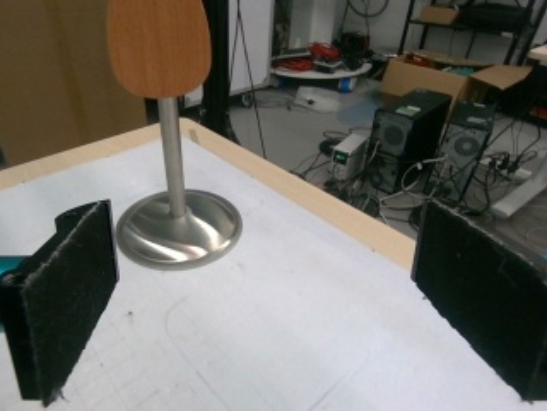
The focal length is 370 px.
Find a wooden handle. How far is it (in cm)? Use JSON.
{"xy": [158, 36], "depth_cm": 26.7}
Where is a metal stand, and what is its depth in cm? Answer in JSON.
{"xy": [178, 226], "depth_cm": 42.6}
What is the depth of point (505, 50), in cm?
249.4
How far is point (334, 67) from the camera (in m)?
2.714
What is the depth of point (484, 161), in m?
1.807
